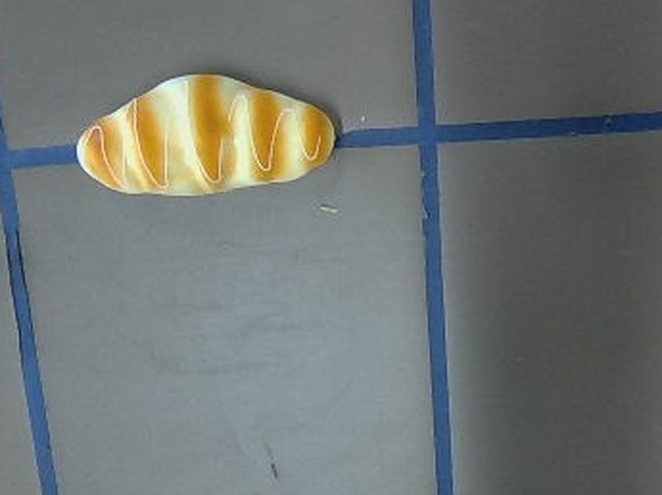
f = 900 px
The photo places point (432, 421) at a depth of 21.0 inches.
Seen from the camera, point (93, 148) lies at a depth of 19.8 inches.
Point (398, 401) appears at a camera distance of 21.0 inches.
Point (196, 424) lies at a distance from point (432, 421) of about 5.6 inches.
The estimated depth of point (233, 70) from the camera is 20.2 inches.
